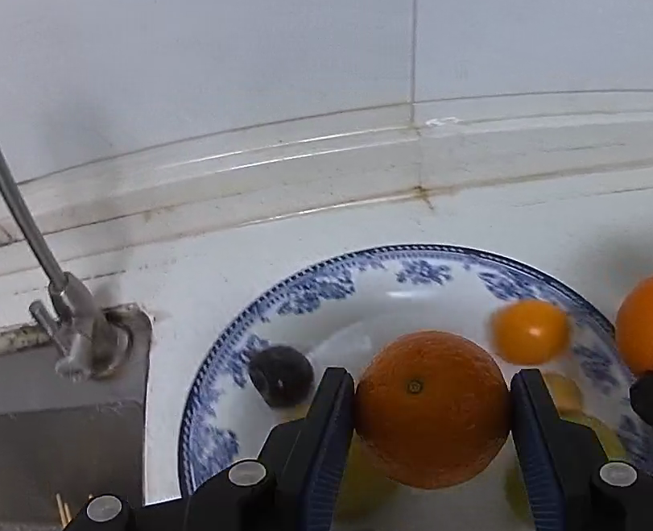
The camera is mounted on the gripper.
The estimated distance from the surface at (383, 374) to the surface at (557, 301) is 6in.
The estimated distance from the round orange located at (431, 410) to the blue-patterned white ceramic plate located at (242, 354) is 6in.
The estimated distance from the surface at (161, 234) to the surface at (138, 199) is 1in.
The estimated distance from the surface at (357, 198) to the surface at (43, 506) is 11in.
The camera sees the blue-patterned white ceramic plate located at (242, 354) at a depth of 9in.
